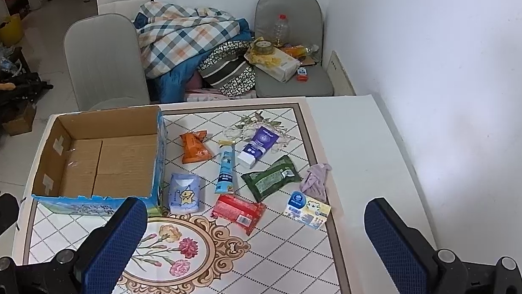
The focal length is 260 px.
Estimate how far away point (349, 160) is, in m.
0.697
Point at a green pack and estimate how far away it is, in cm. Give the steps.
Location: (271, 178)
Edge pixels: (249, 189), (294, 166)
Apparent size = sqrt((294 - 249)^2 + (189 - 166)^2) = 51 px
Actual size ≈ 12.6 cm
Distance from the camera = focal length * actual size / apparent size = 260 * 12.6 / 51 = 64.2 cm
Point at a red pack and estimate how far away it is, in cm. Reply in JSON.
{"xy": [239, 212], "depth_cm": 55.9}
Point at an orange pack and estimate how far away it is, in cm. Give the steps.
Location: (195, 147)
Edge pixels: (193, 132), (197, 162)
Apparent size = sqrt((197 - 193)^2 + (162 - 132)^2) = 30 px
Actual size ≈ 7.8 cm
Distance from the camera = focal length * actual size / apparent size = 260 * 7.8 / 30 = 67.6 cm
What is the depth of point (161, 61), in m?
1.156
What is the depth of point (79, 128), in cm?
63.1
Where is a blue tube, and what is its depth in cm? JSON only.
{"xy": [225, 166], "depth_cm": 63.4}
